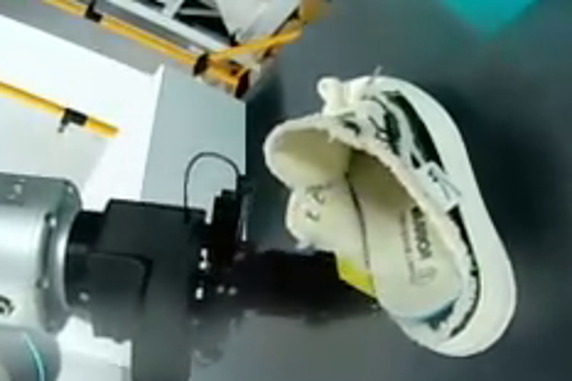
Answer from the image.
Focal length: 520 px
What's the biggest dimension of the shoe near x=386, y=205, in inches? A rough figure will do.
roughly 7in
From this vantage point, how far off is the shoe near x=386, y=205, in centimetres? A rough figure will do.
roughly 35cm
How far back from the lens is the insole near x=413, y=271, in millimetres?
roughly 331mm
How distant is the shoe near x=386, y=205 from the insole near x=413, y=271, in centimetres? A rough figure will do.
roughly 5cm
